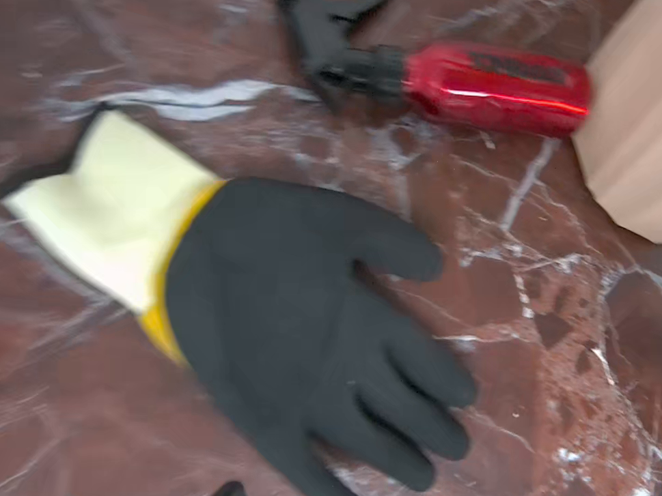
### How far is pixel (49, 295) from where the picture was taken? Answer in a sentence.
Relative to the camera, pixel (49, 295) sits at a depth of 25.6 centimetres.

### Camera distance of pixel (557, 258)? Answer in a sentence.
From the viewpoint of this photo, pixel (557, 258) is 29.1 centimetres away.

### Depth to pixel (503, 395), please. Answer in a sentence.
The z-distance from the camera to pixel (503, 395) is 27.5 centimetres.

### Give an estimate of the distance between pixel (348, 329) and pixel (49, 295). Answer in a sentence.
The Euclidean distance from pixel (348, 329) to pixel (49, 295) measures 13.8 centimetres.

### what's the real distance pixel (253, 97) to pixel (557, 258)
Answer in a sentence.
Going straight from pixel (253, 97) to pixel (557, 258) covers 21.4 centimetres.

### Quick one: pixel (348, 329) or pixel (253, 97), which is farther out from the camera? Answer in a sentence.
Depth comparison of pixel (253, 97) and pixel (348, 329): the farther is pixel (253, 97).

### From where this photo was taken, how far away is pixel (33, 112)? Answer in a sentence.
The z-distance from the camera to pixel (33, 112) is 26.4 centimetres.

